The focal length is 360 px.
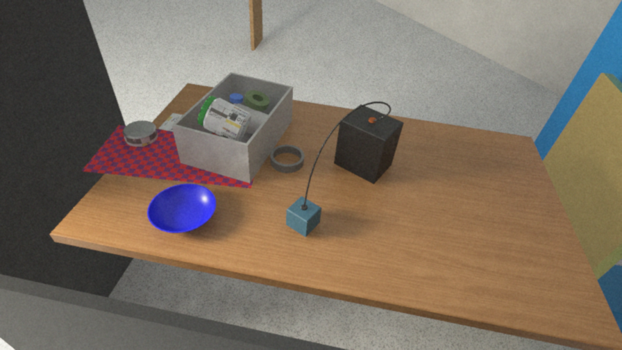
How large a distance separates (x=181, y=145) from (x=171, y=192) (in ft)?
0.431

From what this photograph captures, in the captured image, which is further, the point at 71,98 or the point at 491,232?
the point at 71,98

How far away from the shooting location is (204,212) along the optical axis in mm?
820

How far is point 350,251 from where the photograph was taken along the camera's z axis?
77.7 cm

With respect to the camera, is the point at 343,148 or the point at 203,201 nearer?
the point at 203,201

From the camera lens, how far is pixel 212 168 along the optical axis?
919mm

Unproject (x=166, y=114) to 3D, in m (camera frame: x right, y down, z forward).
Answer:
(-0.445, -0.187, 1.104)

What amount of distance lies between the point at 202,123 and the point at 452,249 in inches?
25.42

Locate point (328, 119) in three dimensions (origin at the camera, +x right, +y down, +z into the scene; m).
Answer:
(0.056, -0.178, 1.144)

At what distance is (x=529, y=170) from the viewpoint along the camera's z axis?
1.023m

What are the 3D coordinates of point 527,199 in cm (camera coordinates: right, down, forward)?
(56.4, 6.4, 93.4)

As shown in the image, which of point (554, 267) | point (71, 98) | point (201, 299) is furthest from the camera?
point (201, 299)

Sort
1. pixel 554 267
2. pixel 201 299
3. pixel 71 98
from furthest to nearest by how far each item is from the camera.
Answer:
pixel 201 299 → pixel 71 98 → pixel 554 267

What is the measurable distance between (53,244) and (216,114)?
31.71 inches

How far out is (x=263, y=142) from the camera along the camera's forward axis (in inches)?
36.40

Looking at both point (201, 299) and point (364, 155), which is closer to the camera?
point (364, 155)

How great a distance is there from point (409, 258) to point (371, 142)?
0.926ft

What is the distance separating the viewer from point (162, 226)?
77.6 cm

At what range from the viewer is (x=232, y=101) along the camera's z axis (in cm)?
101.6

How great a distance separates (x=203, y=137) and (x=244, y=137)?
0.194 m

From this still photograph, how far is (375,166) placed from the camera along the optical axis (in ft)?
2.946

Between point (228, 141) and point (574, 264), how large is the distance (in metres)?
0.821

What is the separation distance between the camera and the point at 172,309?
1517 millimetres
